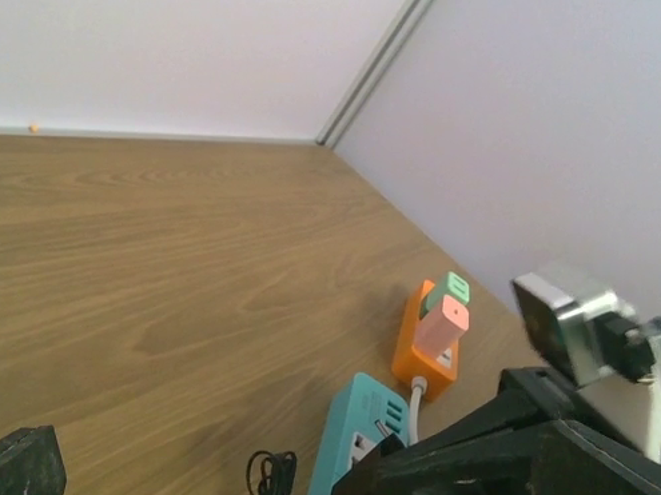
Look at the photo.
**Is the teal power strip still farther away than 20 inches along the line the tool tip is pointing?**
no

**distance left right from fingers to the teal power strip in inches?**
right 1.9 inches

